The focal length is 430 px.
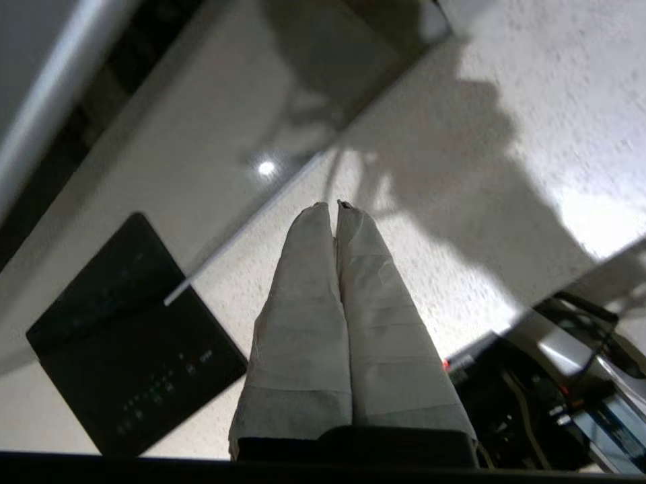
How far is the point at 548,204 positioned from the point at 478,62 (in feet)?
0.372

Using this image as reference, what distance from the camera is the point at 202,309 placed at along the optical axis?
1.483 feet

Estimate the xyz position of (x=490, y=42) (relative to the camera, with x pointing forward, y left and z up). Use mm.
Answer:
(314, -118, 141)

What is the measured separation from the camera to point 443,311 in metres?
0.366

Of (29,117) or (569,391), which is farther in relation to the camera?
(569,391)

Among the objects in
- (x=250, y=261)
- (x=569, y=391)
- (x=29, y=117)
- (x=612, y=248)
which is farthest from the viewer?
(x=569, y=391)

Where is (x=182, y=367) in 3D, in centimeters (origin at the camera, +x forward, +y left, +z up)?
(48.1, 15.9, -14.2)

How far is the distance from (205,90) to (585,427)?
93.9 cm

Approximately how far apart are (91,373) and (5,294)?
179 mm

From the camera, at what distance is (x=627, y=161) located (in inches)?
11.85

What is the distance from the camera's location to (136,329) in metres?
0.496

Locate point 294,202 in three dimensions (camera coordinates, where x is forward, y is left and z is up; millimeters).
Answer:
(394, 26, 36)

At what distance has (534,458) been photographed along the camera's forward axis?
1.008 metres

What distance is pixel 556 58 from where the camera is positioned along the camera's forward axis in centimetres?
30.3

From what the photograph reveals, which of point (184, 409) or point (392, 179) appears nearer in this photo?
point (392, 179)

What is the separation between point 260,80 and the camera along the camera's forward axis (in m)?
0.379

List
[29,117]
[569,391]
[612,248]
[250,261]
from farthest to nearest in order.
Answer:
[569,391], [250,261], [612,248], [29,117]

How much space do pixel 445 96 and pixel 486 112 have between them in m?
0.031

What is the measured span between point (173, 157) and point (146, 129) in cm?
4.1

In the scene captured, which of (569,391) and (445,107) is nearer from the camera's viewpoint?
(445,107)

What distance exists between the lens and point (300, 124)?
1.236 ft

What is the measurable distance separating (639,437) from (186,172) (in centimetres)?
93.4

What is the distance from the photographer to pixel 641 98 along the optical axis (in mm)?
291
